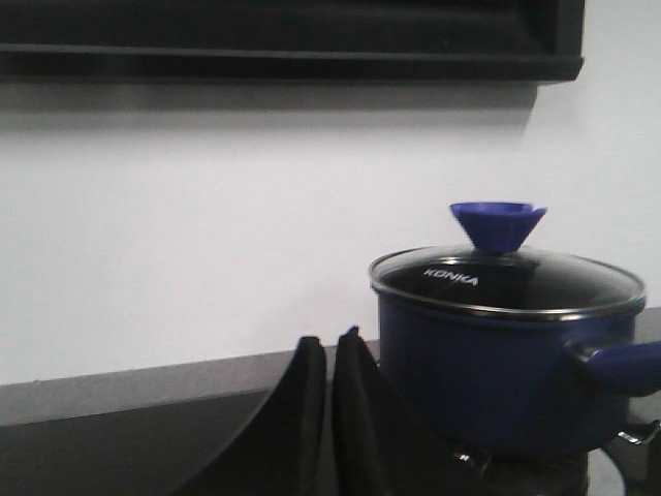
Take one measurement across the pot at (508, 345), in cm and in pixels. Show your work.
Actual size ≈ 14.5 cm
Edge pixels: (380, 344), (635, 315)
Apparent size = √((635 - 380)² + (344 - 315)²) = 257 px
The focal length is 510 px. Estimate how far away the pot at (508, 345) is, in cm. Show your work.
Distance from the camera = focal length × actual size / apparent size = 510 × 14.5 / 257 = 28.8 cm
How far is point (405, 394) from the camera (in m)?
0.313
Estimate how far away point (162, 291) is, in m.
0.546
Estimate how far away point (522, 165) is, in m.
0.630
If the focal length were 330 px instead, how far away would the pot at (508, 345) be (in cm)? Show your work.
Distance from the camera = focal length × actual size / apparent size = 330 × 14.5 / 257 = 18.6 cm
